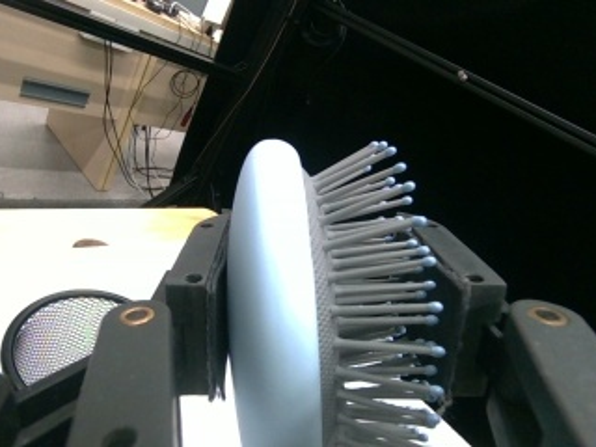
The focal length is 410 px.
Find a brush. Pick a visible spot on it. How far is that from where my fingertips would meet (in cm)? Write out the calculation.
Where the fingertips would meet: pixel (307, 250), depth ≈ 11.4 cm
Brush: pixel (330, 308), depth ≈ 8.0 cm
Forward = object depth - fingertip depth = 8.0 - 11.4 = -3.4 cm
Right of the fingertips ≈ 0.2 cm
Down from the fingertips ≈ 0.9 cm
Straight-line distance = √(forward² + right² + down²) = √((-3.4)² + 0.2² + 0.9²) = 3.5 cm
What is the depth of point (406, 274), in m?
0.089
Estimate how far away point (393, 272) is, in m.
0.087
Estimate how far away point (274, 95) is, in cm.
145.9
